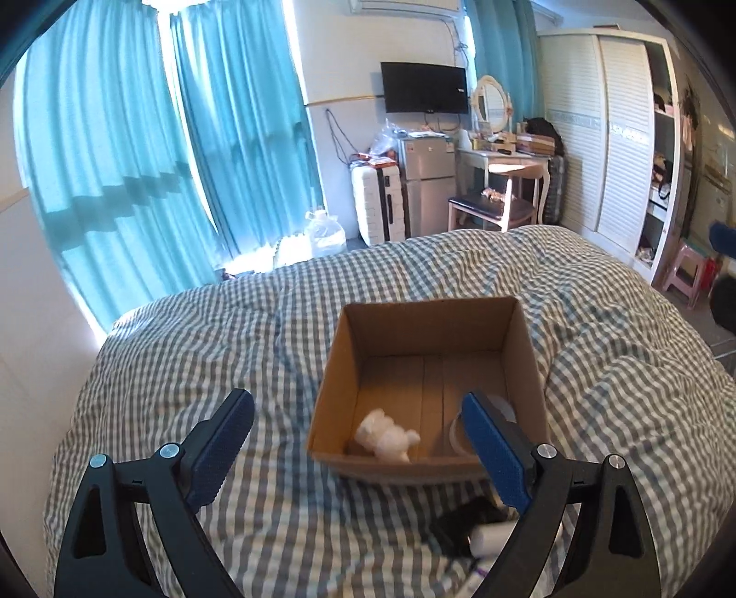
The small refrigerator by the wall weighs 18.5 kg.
**Question:** distance from camera to the cardboard box at (427, 331)? Roughly is fine.
**Answer:** About 0.36 meters

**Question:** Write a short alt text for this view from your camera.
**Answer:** A robot's two grippers reach toward an open cardboard box on a bed in a sunlit bedroom.

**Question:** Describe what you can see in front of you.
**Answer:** An open cardboard box holding a small white figure and a round object sits on a bed with a checked cover, in a bedroom with blue curtains, a wall-mounted screen, a small fridge and a white wardrobe.

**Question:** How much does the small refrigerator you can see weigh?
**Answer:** The small refrigerator weighs 18.5 kg.

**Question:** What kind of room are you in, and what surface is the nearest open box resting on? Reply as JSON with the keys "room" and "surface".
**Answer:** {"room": "bedroom", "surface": "bed with a checked cover"}

